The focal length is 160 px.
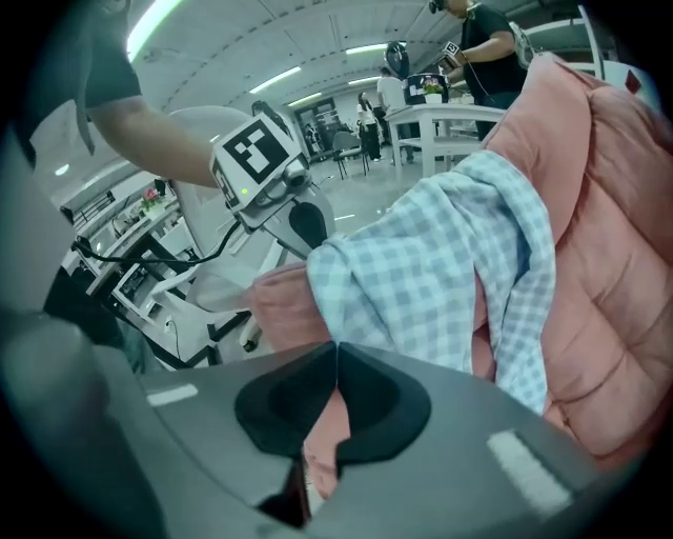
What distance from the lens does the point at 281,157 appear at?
0.471 ft

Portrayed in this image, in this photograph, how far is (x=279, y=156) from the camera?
0.142 metres

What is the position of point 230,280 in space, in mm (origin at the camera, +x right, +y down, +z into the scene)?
(-290, 44, 372)

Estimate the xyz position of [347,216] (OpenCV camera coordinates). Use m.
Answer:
(0.078, -0.488, 1.579)

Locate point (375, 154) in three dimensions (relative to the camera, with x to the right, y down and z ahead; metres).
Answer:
(0.852, -2.603, 3.271)

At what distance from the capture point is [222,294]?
450 millimetres

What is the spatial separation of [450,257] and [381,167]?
3.206 metres

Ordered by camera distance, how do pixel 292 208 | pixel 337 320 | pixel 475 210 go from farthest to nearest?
1. pixel 292 208
2. pixel 475 210
3. pixel 337 320

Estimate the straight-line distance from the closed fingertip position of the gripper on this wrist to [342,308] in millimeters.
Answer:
24

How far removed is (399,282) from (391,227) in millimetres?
57

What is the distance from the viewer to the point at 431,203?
5.54 inches

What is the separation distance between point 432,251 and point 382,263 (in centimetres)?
5.0

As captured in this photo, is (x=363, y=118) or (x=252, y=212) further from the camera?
(x=363, y=118)

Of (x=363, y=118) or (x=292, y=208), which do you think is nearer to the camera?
(x=292, y=208)

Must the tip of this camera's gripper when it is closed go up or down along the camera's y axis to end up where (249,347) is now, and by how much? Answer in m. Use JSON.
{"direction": "down", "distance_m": 0.397}

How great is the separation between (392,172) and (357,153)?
71.8 centimetres

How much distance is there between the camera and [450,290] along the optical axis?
122 mm

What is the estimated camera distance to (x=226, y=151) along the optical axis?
109 millimetres

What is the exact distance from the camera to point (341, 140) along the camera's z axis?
2203mm

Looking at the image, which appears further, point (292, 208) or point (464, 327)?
point (292, 208)

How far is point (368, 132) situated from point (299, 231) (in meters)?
4.137

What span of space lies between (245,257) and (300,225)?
317 mm

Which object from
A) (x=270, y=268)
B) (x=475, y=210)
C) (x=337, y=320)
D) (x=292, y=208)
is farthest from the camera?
(x=270, y=268)

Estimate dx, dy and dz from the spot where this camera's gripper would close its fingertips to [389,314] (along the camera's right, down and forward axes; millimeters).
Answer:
(46, -14, 12)

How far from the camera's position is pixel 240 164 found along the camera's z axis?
0.121 meters

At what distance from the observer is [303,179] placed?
172mm

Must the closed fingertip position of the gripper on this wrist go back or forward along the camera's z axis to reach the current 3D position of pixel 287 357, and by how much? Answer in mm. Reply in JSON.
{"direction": "back", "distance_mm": 29}
